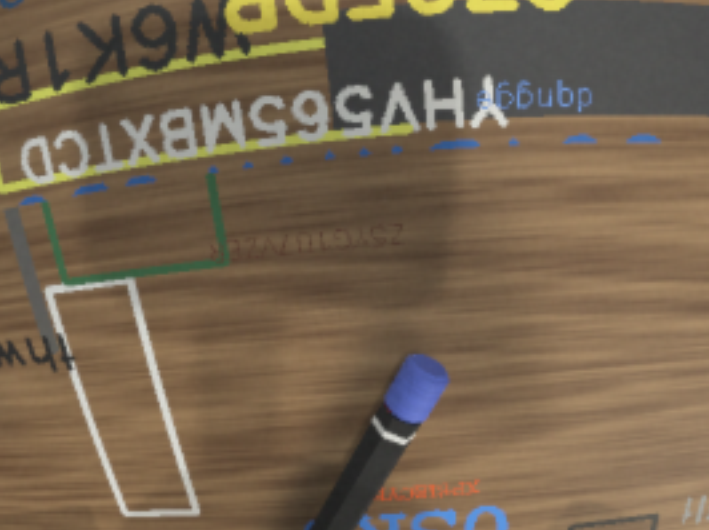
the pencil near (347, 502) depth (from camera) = 12.7 centimeters
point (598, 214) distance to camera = 11.3 centimeters
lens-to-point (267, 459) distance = 13.3 centimeters
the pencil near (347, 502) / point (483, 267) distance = 5.3 centimeters
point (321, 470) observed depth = 13.4 centimeters
